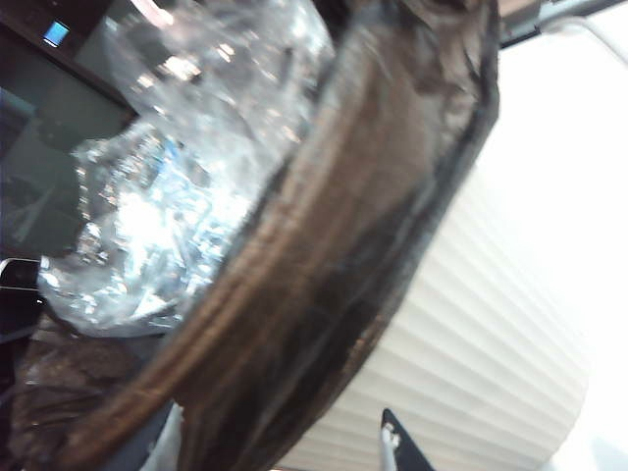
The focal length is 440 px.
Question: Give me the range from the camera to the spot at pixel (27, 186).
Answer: 255.8 centimeters.

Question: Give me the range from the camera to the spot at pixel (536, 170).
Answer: 38.1 centimeters.

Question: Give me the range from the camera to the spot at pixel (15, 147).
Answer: 254.0 centimeters.

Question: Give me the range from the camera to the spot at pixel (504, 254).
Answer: 19.5 centimeters.

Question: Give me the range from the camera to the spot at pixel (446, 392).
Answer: 18.1 centimeters.

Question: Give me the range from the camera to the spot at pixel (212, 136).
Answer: 19.5 centimeters.

